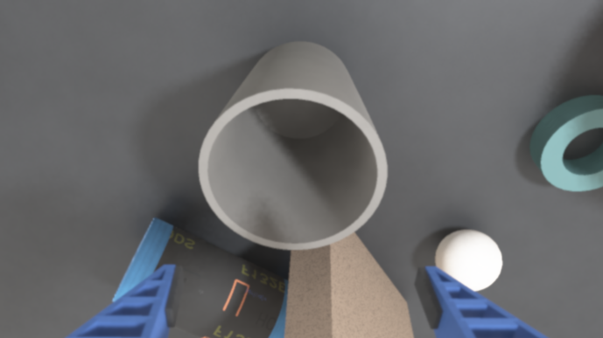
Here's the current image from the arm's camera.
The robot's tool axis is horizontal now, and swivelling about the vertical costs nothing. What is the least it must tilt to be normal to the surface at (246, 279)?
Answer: 9°
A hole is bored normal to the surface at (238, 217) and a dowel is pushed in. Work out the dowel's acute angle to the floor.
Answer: 5°
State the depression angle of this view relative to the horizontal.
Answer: 59°
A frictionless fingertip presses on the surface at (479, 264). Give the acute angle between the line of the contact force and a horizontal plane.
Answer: 55°
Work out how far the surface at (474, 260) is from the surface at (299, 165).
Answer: 13.4 cm
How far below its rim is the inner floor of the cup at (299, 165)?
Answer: 9.5 cm
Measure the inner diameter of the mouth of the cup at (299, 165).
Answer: 7.6 cm
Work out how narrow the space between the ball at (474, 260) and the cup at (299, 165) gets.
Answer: 10.8 cm
